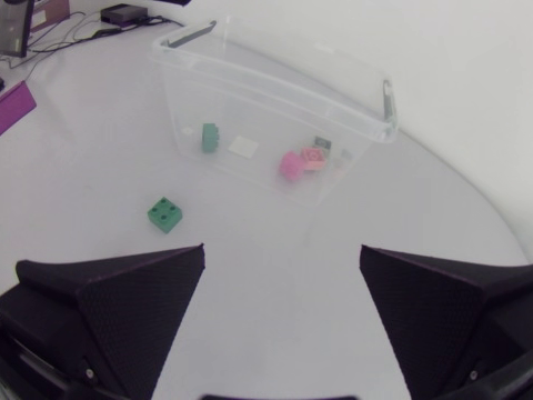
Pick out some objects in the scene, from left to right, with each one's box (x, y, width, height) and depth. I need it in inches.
- green toy block: [148, 197, 34, 36], 10.7 in
- clear plastic bin: [152, 18, 246, 188], 9.7 in
- teal toy block: [202, 123, 18, 30], 12.5 in
- bright pink toy block: [280, 151, 26, 30], 12.2 in
- bright pink toy block: [301, 148, 25, 23], 11.2 in

